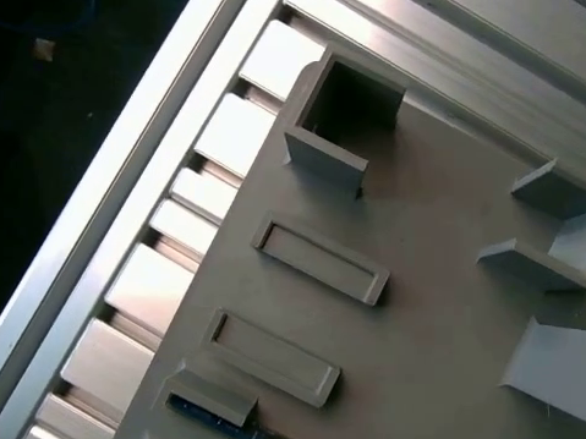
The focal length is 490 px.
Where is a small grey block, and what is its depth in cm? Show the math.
Position in the image: (285, 240)
Endpoints: (259, 226), (382, 289)
Apparent size = √((382 − 259)² + (289 − 226)²) = 138 px
Physical size ≈ 5.7 cm
Depth = focal length × physical size / apparent size = 490 × 5.7 / 138 = 20.2 cm
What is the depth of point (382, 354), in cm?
21.2
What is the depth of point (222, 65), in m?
0.218
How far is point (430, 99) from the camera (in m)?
0.219
